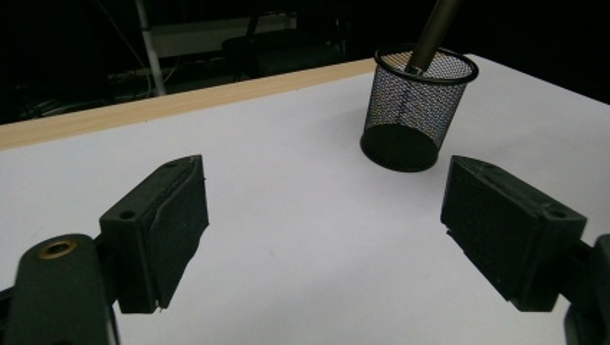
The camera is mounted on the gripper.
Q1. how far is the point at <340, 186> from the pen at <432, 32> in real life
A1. 17.0 centimetres

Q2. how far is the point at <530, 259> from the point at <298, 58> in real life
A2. 113.1 centimetres

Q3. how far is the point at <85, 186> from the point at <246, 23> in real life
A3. 149.9 centimetres

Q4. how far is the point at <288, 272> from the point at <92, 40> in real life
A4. 146.8 centimetres

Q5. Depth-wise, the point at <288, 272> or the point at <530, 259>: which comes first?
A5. the point at <530, 259>

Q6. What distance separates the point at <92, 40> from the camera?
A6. 125.4 centimetres

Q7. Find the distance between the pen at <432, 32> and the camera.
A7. 29.5 centimetres

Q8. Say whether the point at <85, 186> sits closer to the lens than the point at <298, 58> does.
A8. yes

